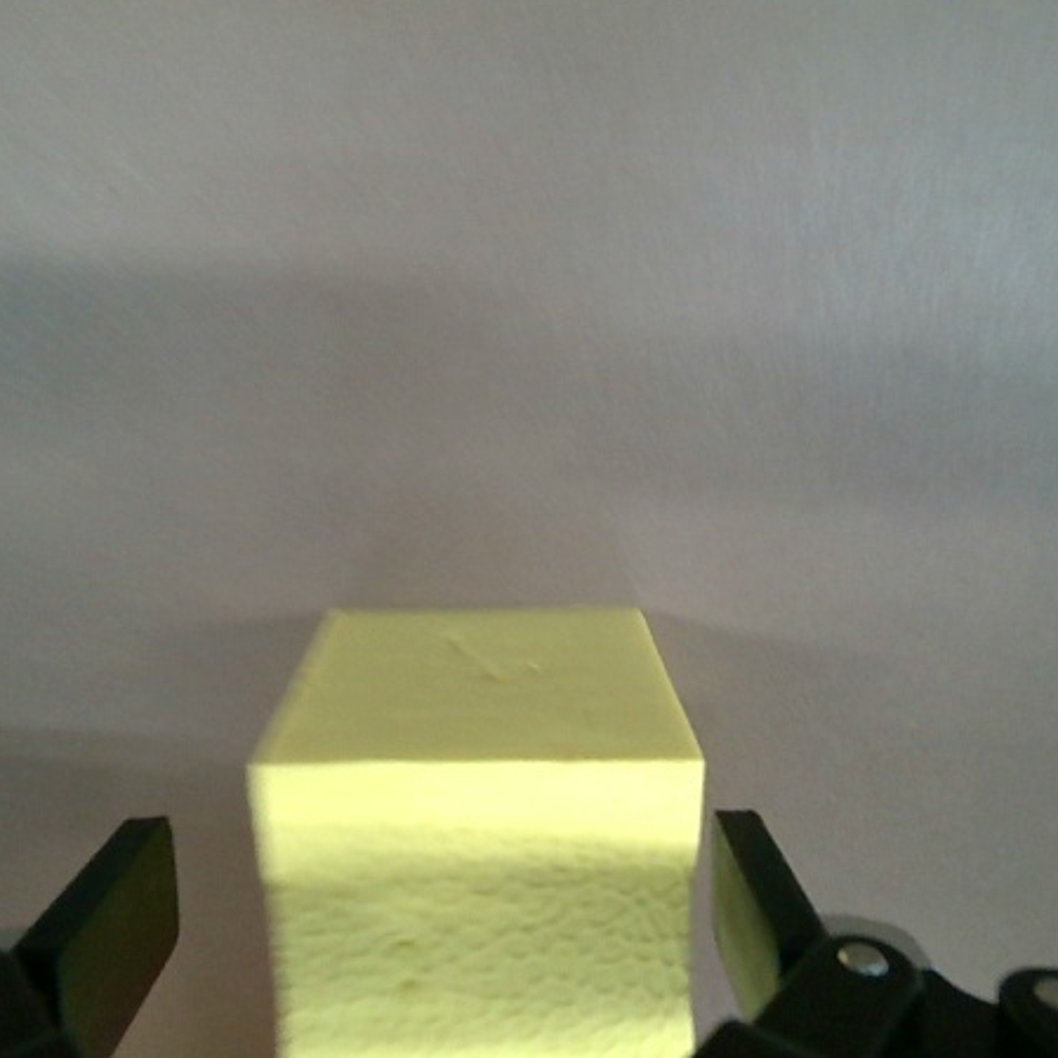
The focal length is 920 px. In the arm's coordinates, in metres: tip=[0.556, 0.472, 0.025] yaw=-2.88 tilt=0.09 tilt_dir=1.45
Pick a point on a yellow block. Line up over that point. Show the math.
Yellow block: at (477, 783)
Where the gripper would land: (445, 830)
Offset right in the picture ≈ 0.008 m
Offset up in the picture ≈ 0.030 m
Picture right, in the arm's axes = (cos(yaw), sin(yaw)) = (cos(-2.88), sin(-2.88)) = (-0.966, -0.259)
Picture up, in the arm's axes = (-sin(yaw), cos(yaw)) = (0.259, -0.966)
Move = offset right · picture right + offset up · picture up = 0.008 · (-0.966, -0.259) + 0.030 · (0.259, -0.966) = (0.000, -0.031) m
Target = tip + move = (0.556, 0.472) + (0.000, -0.031) = (0.556, 0.441) m
Length of the move = √(0.000² + (-0.031)²) = 0.031 m
Lined up before moving (within 0.02 m)? 0.031 ≥ 0.02, so no
